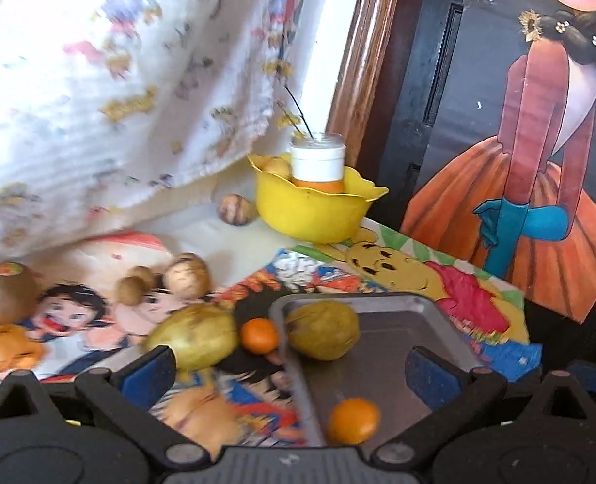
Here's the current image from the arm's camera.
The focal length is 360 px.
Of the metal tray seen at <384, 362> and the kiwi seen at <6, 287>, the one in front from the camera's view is the kiwi.
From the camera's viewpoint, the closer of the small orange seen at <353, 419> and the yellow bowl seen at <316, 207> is the small orange.
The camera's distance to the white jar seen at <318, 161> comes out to 505 millimeters.
